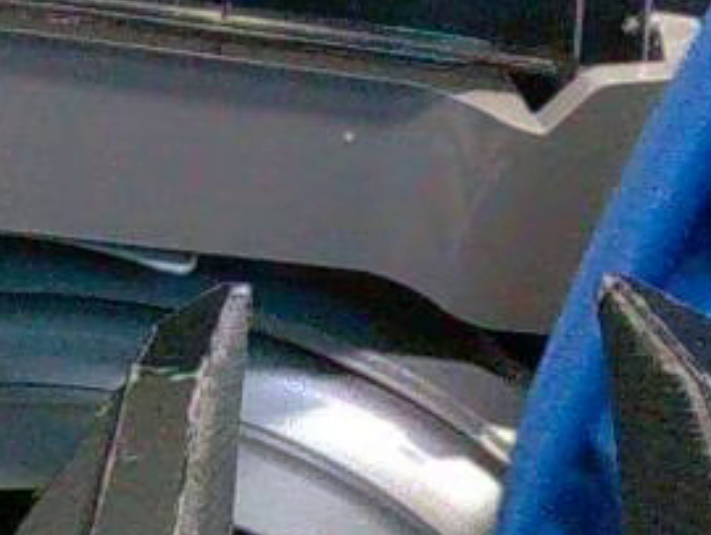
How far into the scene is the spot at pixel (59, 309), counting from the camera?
That's 336 mm.
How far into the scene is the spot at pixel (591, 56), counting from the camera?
That's 303 mm.
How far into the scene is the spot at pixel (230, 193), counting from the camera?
That's 304 mm.
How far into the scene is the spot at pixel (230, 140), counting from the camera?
That's 295 mm.
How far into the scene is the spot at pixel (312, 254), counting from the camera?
That's 317 mm.
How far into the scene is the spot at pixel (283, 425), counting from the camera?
That's 371 mm.
